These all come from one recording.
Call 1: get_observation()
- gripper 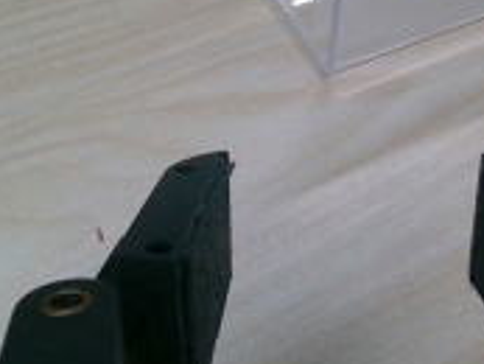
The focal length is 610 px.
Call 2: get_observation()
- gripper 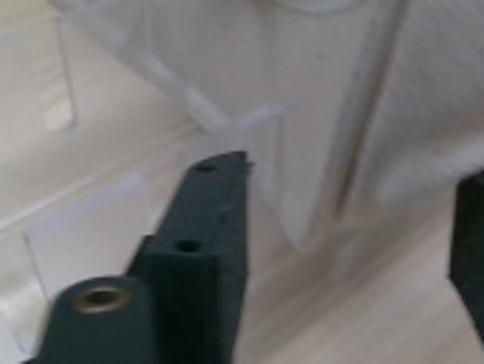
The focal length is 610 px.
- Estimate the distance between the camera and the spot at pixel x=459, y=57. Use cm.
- 10.2 cm
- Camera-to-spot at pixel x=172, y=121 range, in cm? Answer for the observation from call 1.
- 17.0 cm
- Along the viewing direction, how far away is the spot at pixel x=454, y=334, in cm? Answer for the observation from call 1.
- 13.5 cm
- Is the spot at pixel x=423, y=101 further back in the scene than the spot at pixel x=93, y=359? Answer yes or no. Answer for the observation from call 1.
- Yes
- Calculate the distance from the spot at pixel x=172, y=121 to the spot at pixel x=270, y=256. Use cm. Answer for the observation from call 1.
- 4.9 cm
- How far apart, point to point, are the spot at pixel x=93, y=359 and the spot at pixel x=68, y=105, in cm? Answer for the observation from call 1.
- 12.0 cm
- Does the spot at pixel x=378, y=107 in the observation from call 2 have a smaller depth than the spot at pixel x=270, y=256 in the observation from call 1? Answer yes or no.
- Yes
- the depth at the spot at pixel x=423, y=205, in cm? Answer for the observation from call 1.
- 15.4 cm
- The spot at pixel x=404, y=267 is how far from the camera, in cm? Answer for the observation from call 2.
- 20.6 cm
